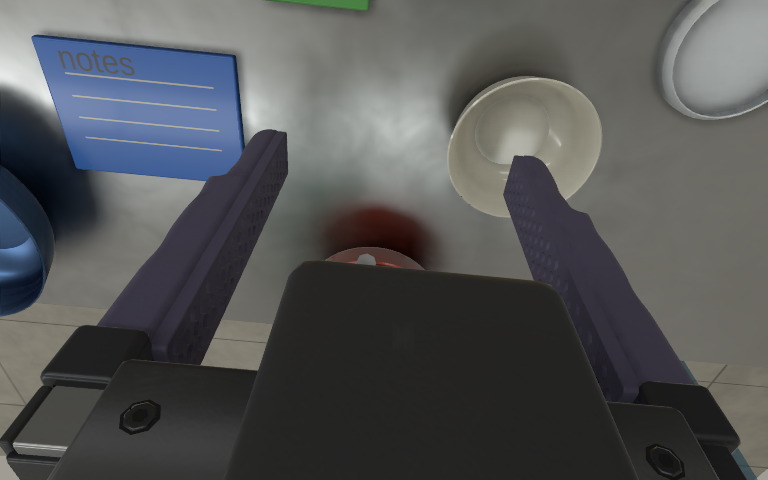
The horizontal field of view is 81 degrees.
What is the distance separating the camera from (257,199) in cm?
12.8

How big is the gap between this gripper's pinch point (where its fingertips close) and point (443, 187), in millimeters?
244

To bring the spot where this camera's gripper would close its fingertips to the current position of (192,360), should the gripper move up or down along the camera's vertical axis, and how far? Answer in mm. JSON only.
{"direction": "down", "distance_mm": 52}

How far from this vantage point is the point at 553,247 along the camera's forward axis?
0.119 m

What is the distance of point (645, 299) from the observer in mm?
474

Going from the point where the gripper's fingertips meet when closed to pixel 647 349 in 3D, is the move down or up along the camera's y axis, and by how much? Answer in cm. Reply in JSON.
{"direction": "down", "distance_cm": 4.9}

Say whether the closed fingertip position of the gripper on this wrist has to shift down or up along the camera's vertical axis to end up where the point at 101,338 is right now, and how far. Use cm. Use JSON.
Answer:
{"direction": "down", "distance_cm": 4.4}

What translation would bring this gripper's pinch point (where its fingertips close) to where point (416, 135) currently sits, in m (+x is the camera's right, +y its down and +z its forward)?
(0.022, -0.059, 0.210)

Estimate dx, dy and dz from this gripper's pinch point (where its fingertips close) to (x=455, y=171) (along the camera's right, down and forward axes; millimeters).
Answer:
(50, -25, 185)

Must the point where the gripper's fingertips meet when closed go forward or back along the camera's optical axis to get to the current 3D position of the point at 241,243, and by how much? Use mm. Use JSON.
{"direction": "back", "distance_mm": 48}

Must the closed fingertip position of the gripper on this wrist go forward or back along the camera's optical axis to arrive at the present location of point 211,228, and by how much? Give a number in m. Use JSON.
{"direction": "back", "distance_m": 0.059}

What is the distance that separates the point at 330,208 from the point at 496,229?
158mm

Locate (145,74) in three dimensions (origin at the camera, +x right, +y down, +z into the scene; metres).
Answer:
(-0.183, -0.127, 0.347)

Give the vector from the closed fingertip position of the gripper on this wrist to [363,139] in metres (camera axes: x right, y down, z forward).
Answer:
(-0.023, -0.057, 0.214)

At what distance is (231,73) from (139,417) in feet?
1.098

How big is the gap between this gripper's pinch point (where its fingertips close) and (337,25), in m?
0.211

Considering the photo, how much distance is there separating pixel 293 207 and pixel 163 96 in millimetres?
138

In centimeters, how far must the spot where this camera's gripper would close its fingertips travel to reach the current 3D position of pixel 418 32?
20.6

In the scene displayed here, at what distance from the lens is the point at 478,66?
0.342 metres

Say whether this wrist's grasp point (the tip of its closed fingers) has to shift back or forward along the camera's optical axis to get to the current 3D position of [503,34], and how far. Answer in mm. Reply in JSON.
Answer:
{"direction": "forward", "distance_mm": 162}
